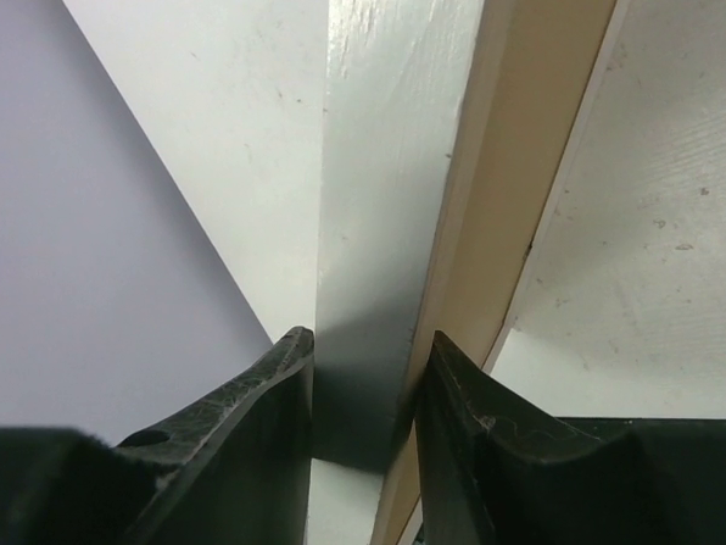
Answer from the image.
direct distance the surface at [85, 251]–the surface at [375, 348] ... 72 cm
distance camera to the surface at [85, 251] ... 71 cm
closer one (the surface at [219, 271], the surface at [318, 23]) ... the surface at [318, 23]
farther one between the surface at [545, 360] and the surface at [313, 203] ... the surface at [313, 203]
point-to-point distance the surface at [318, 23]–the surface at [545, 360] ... 38 cm
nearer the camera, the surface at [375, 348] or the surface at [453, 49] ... the surface at [453, 49]
